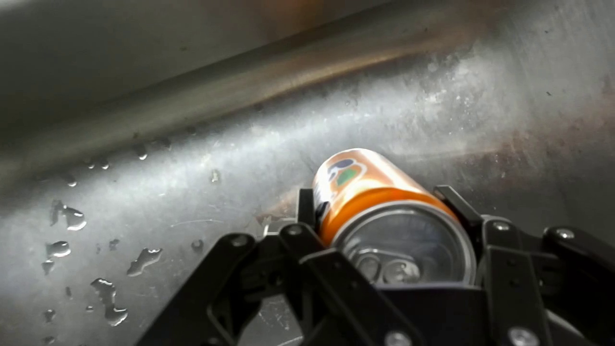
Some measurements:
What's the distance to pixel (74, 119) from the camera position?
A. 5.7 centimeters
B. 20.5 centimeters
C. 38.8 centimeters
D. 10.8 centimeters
B
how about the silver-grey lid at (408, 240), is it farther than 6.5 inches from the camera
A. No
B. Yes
A
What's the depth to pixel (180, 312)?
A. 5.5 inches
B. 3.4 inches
B
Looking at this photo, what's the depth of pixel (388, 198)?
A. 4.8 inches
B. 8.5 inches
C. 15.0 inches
A
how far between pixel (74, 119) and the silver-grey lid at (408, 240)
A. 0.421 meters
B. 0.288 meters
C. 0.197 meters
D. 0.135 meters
C
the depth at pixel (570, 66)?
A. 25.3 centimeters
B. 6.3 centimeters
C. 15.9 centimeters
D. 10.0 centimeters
C
